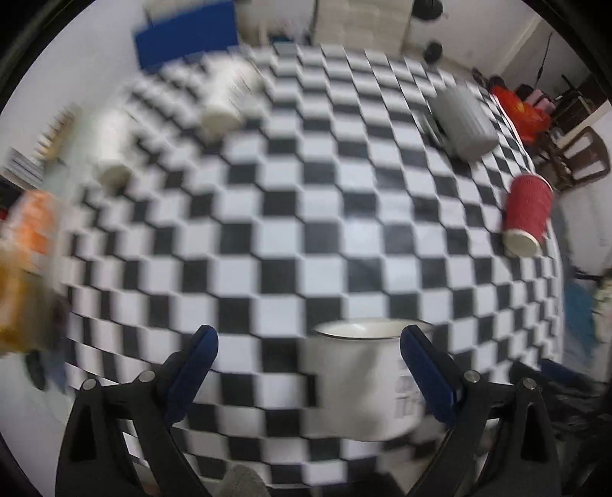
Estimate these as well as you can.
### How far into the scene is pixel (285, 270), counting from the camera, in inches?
9.8 inches

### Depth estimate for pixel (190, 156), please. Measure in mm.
268 millimetres

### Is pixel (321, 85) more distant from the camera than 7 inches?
Yes

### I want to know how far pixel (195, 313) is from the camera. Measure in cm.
23.0 centimetres

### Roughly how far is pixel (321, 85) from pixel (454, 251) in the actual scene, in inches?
13.1 inches

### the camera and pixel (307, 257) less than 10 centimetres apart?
No

